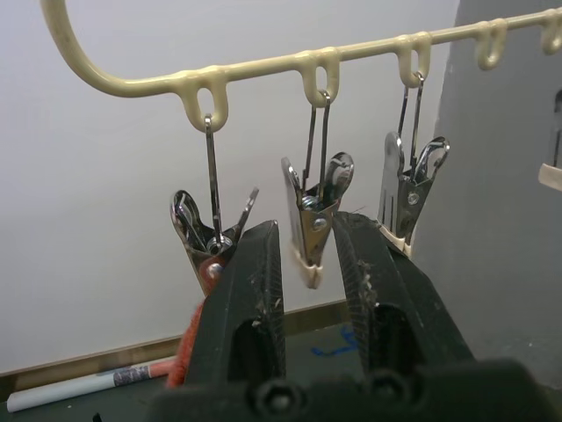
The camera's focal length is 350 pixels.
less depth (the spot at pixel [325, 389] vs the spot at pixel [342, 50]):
The spot at pixel [325, 389]
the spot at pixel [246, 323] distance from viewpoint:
65 mm
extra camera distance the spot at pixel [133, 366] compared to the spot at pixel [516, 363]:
910 mm
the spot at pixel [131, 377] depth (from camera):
931 mm
